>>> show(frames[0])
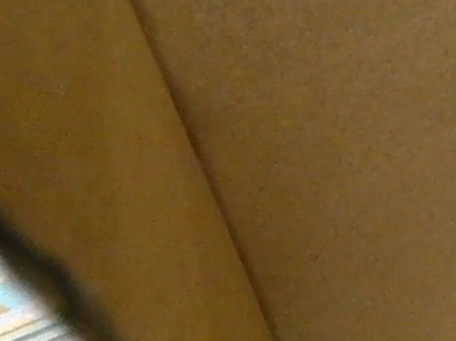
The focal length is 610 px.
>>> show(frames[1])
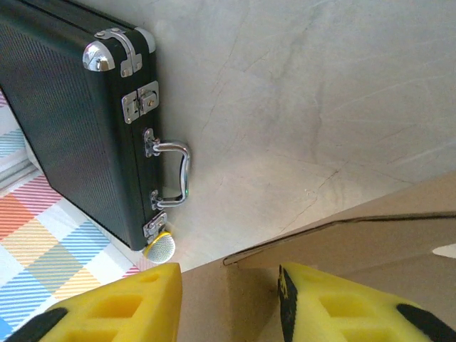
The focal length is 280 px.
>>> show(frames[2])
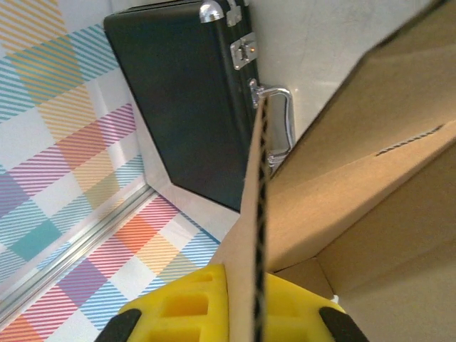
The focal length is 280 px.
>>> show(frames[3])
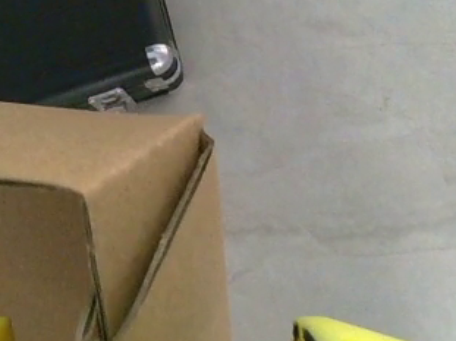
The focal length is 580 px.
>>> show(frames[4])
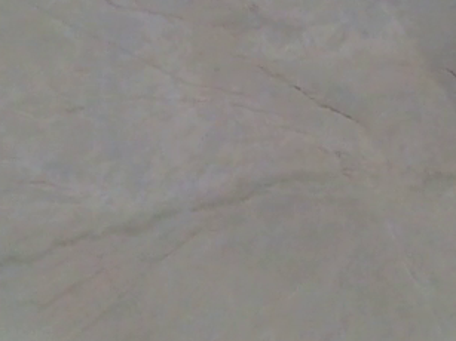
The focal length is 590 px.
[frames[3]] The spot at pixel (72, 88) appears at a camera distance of 14.8 in.
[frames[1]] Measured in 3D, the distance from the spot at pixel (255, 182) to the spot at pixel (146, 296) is 8.1 in.
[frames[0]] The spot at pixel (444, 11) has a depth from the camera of 2.6 in.
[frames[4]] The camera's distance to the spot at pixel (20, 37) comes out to 8.7 in.
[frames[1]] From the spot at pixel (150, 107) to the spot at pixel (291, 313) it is 8.6 in.
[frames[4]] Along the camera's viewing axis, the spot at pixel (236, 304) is 6.6 in out.
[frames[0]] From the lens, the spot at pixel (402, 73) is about 2.8 in away.
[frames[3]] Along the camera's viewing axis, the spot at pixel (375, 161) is 15.9 in out.
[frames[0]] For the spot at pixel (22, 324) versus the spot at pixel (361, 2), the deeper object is the spot at pixel (22, 324).
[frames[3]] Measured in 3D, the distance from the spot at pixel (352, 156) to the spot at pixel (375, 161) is 0.6 in.
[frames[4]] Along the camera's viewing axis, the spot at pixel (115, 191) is 7.4 in out.
